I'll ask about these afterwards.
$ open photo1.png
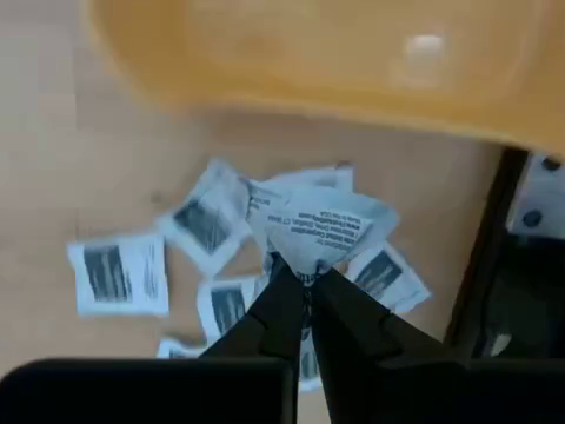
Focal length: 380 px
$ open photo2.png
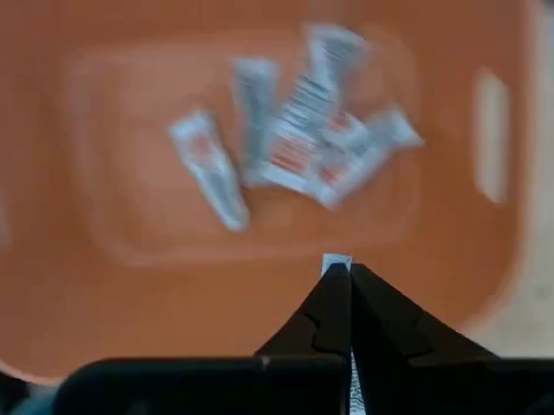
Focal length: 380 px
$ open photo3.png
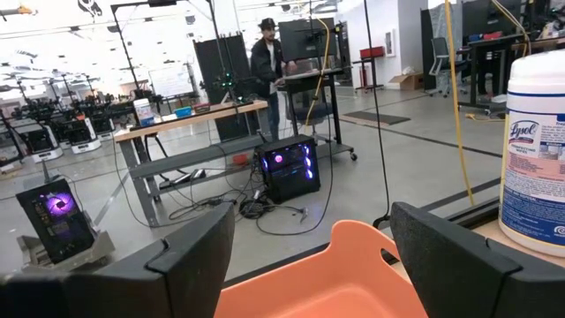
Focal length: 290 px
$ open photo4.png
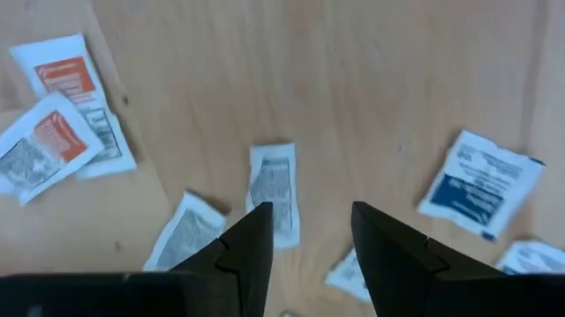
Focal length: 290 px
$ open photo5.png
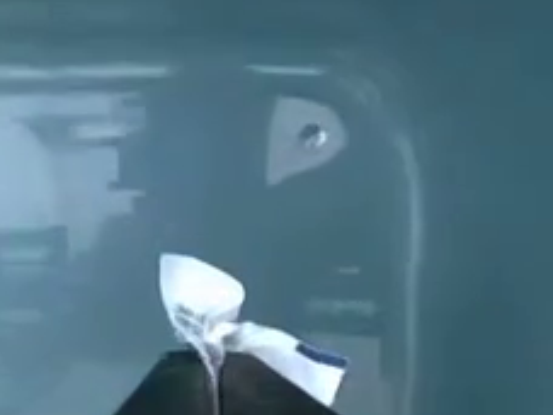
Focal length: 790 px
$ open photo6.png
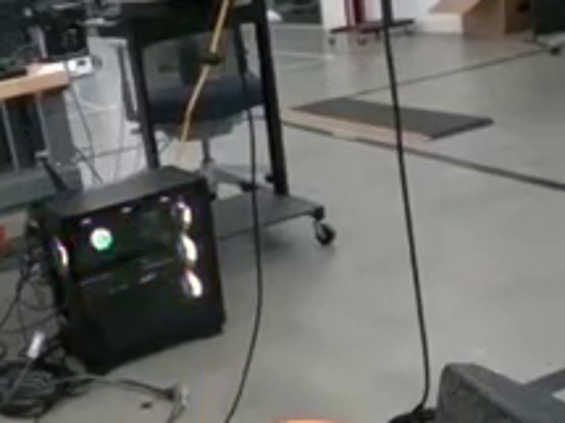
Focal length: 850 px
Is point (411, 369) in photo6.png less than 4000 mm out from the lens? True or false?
True
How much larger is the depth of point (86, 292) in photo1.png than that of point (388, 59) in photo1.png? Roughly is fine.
Point (86, 292) in photo1.png is farther by 29 mm.
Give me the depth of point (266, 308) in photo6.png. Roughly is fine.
Approximately 2404 mm.
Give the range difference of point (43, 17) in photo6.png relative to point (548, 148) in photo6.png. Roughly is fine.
Approximately -834 mm.
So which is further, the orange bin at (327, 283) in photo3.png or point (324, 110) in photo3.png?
That would be point (324, 110) in photo3.png.
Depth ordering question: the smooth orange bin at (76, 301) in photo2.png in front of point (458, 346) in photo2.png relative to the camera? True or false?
False
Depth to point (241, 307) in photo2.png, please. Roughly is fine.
Roughly 182 mm from the viewpoint.
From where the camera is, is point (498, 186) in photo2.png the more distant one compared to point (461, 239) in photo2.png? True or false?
False
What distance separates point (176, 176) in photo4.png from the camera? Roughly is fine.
Roughly 142 mm.
